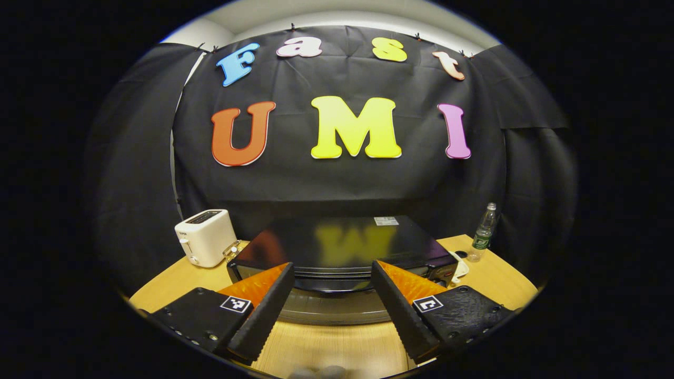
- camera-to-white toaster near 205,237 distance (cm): 37.0
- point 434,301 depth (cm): 6.0
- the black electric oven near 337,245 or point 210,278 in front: black electric oven near 337,245
